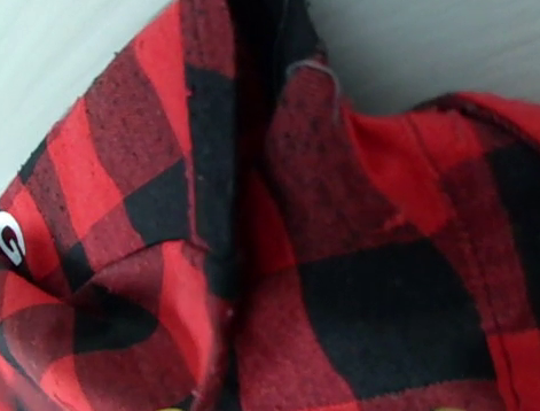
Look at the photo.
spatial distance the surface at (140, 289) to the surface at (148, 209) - 3.1 centimetres.
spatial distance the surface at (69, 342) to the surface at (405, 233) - 13.2 centimetres.
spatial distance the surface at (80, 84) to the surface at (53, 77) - 2.2 centimetres.
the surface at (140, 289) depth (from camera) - 14.8 centimetres.
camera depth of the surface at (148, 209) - 13.1 centimetres.
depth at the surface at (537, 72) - 8.1 centimetres.
